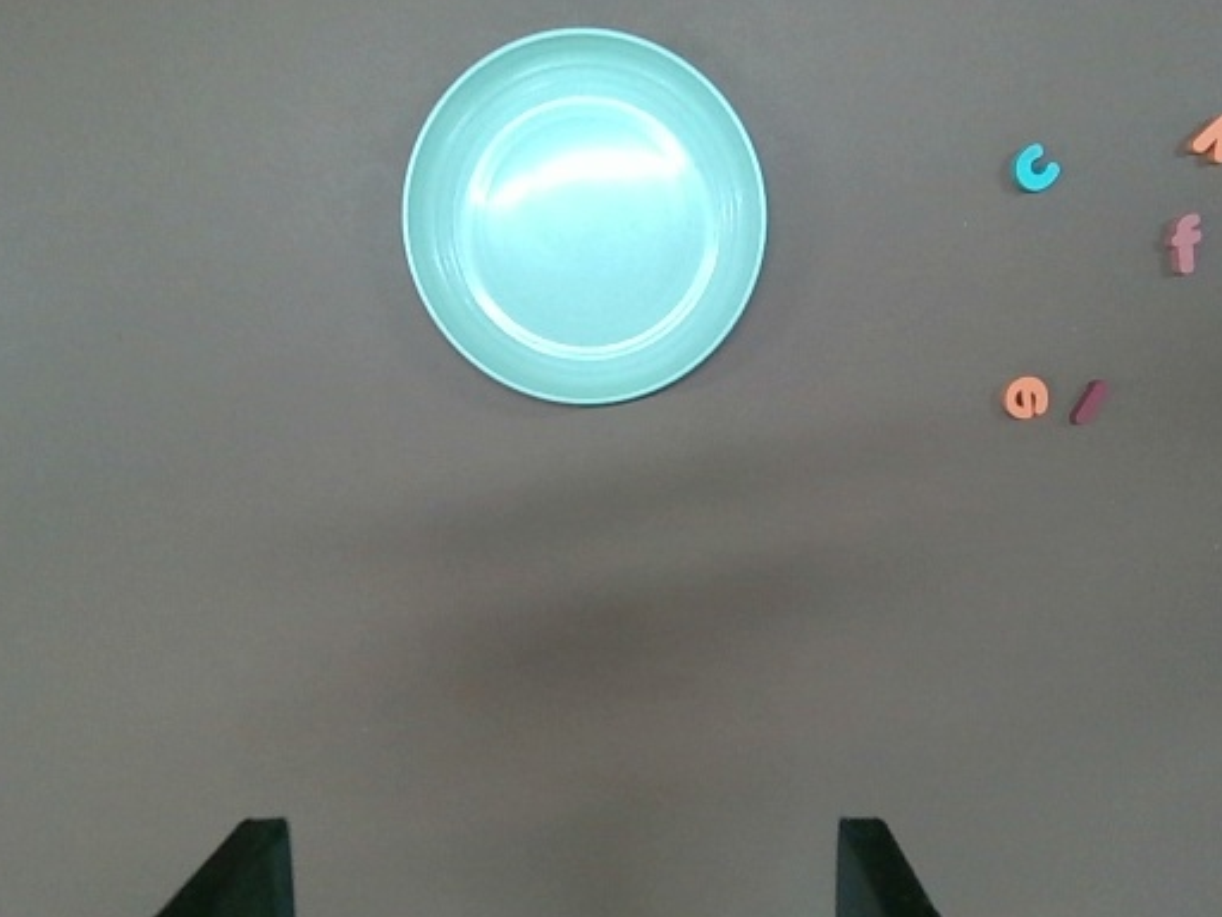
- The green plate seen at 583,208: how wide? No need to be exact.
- 20 centimeters
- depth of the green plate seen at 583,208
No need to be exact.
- 52 centimeters
